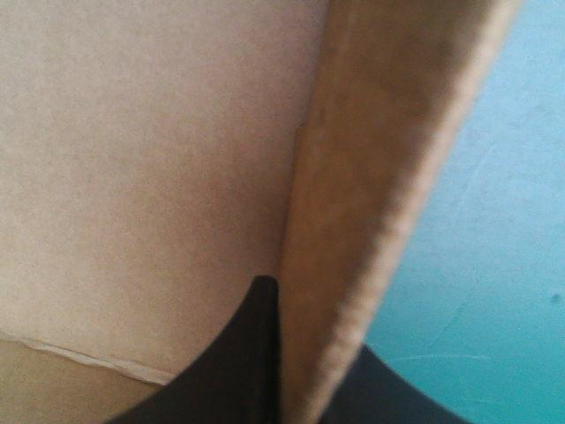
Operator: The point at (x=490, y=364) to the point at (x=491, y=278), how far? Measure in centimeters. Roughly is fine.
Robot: ~4 centimeters
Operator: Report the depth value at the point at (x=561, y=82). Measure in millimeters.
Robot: The camera is 150 millimeters from the point at (x=561, y=82).
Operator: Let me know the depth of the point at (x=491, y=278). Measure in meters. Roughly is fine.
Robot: It's roughly 0.17 meters from the lens.
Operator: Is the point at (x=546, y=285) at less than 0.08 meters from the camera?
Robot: no
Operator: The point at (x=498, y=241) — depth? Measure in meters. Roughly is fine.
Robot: Close to 0.17 meters.
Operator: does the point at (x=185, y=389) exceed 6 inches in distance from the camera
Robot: no
